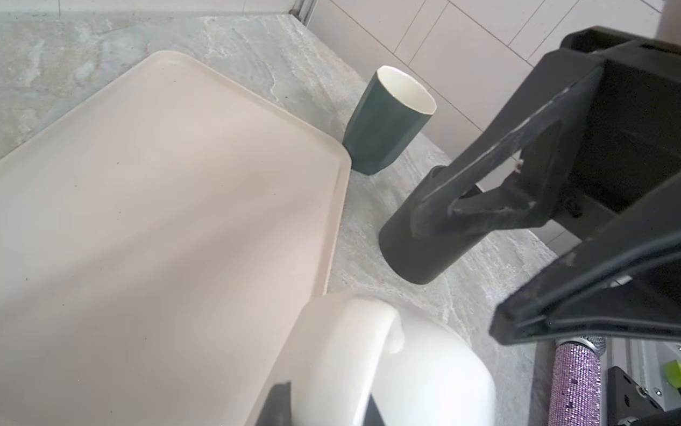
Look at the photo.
the point at (447, 12) camera depth - 62.0 cm
the point at (96, 354) camera depth - 22.1 cm
measured distance the point at (133, 258) to the point at (369, 51) - 59.8 cm
the point at (369, 51) depth value - 71.2 cm
depth to the point at (133, 258) - 26.5 cm
the point at (144, 383) depth value - 22.7 cm
the point at (381, 235) depth value - 41.4 cm
distance from the point at (639, 105) to the point at (144, 383) - 27.9 cm
